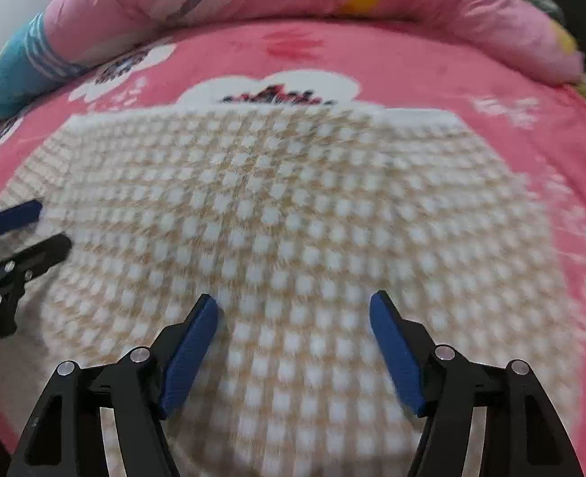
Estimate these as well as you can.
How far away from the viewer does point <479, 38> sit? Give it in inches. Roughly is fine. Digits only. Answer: 13
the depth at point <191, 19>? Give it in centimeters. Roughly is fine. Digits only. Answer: 41
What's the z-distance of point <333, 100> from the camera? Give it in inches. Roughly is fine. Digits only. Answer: 10
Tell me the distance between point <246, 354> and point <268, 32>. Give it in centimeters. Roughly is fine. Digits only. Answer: 46
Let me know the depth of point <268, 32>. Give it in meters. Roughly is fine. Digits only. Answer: 0.36
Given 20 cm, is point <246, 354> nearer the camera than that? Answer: Yes.
